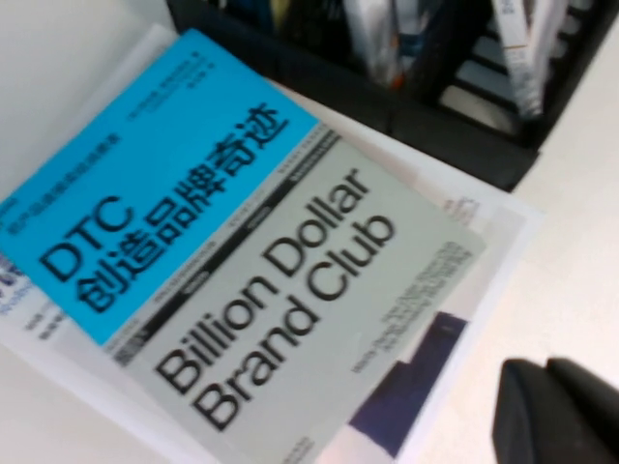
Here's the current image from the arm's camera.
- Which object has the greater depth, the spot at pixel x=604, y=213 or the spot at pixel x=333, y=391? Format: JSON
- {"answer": "spot at pixel x=604, y=213"}
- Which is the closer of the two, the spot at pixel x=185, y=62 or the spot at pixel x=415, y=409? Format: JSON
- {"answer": "spot at pixel x=415, y=409"}
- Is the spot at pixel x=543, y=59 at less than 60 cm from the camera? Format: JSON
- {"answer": true}
